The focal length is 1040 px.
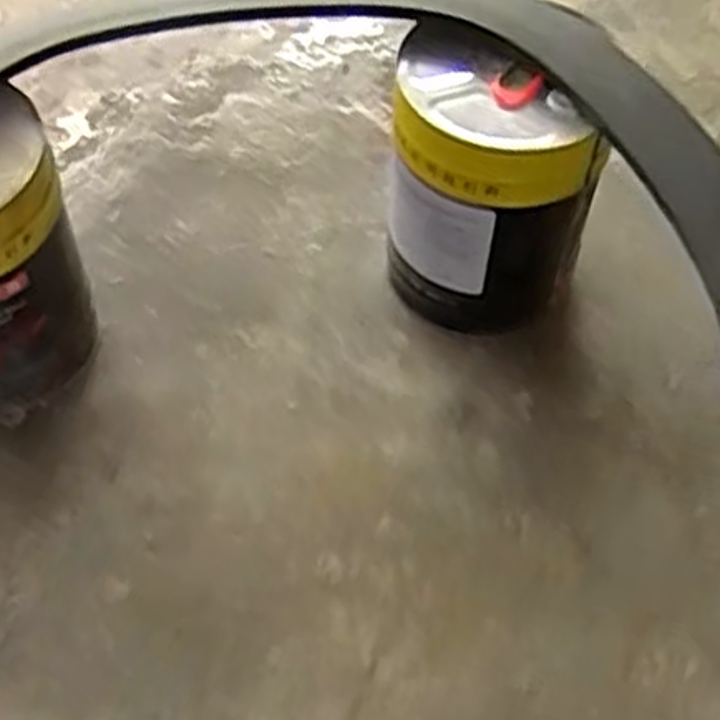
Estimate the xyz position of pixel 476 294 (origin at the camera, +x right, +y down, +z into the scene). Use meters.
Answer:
(0.150, -0.083, 1.363)

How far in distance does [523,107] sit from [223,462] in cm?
56.7

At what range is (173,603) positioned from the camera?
1342mm

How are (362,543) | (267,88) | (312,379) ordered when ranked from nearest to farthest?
(362,543) → (312,379) → (267,88)

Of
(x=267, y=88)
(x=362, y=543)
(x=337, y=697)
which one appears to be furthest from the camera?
(x=267, y=88)

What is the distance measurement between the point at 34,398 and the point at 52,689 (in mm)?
389

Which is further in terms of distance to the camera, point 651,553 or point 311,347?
point 311,347

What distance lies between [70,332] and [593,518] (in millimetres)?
698

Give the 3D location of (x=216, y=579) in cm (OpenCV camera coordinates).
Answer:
(-18.6, 28.5, 133.0)

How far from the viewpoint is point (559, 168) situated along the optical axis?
114.4 cm

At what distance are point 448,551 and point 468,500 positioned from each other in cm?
6.9

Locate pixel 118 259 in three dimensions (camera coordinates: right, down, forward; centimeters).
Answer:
(-34.6, -14.3, 148.6)

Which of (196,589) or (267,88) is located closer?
(196,589)

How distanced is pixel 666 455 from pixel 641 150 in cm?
39.0

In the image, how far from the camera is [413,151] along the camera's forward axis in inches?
47.80

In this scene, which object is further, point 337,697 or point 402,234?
point 402,234

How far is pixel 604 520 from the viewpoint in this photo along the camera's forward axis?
4.262 feet

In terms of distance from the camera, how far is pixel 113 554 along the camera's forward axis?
1.243m

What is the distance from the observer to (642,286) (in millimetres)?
1458

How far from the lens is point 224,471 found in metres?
1.333

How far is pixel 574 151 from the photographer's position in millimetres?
1143

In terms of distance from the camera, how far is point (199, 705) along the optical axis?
109.5 cm

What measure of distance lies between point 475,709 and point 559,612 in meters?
0.156
